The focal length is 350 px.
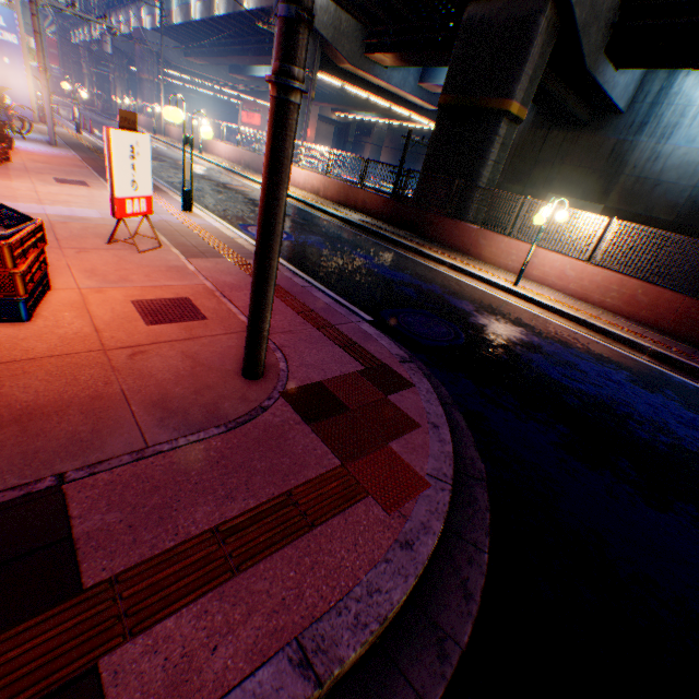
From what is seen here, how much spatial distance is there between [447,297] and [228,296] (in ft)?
17.0

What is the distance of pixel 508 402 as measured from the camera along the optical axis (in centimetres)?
457

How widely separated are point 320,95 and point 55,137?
45.8m

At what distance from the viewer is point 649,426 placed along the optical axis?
16.0ft

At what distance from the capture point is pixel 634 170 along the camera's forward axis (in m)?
17.2

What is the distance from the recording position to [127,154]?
5082 millimetres

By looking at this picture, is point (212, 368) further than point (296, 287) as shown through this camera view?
No

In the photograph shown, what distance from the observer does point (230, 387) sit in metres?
3.22

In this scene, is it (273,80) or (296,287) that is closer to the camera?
(273,80)

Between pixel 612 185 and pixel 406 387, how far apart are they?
21005 millimetres

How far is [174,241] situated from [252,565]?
20.4 feet

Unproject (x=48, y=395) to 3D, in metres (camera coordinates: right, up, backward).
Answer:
(-2.27, -0.35, -2.64)

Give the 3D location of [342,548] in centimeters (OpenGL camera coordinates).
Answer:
(-4, -121, -212)

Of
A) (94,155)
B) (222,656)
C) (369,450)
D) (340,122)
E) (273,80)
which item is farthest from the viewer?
(340,122)

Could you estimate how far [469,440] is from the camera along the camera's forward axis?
3.66 m

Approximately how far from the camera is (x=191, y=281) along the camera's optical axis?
16.8 ft

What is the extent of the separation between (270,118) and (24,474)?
2.73 m

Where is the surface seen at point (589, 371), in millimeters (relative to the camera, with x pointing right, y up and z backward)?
(4231, -395, -6168)

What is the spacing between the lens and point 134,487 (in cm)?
216

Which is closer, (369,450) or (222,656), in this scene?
(222,656)

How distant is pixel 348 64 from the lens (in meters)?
21.4

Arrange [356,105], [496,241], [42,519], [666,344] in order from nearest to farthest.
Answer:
[42,519], [666,344], [496,241], [356,105]

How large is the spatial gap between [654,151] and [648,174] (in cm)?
99
